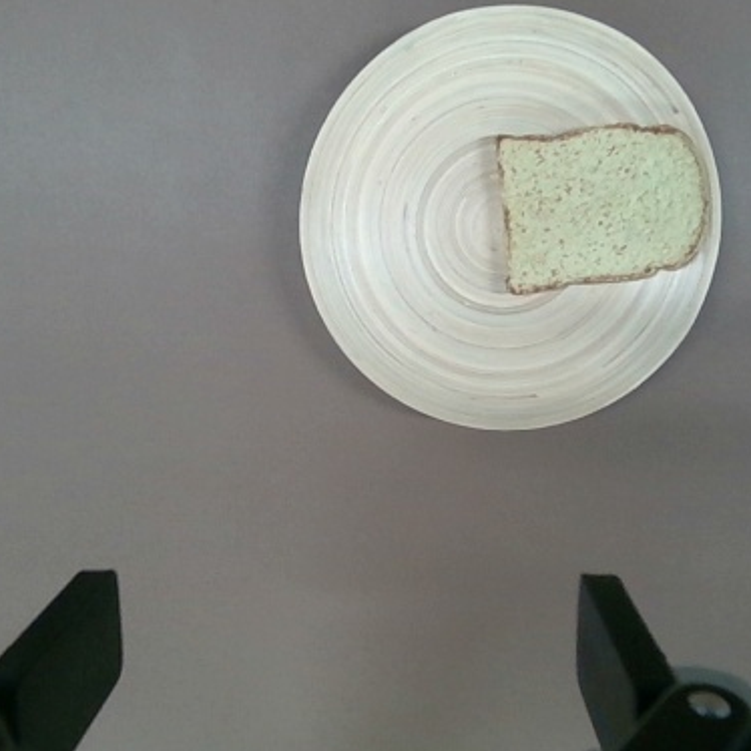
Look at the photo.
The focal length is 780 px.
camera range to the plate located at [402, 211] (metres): 0.583
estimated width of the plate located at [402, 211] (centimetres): 30.0
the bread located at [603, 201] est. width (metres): 0.141
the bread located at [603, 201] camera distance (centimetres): 55.3
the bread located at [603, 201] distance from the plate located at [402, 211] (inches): 5.7
